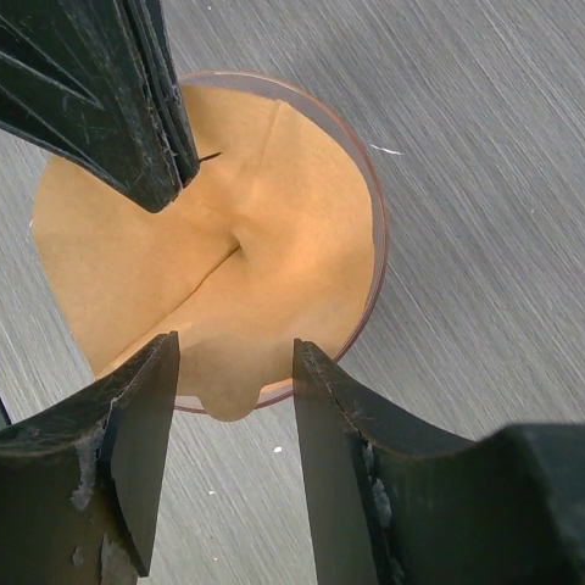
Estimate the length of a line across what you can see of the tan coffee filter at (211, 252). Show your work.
Real size ≈ 10.5 cm
Edges: (71, 328), (360, 173)
Size in pixels = √((360 - 71)² + (328 - 173)²) = 328 px
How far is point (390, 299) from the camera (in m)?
0.350
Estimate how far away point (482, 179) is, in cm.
34.5
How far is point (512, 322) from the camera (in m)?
0.335
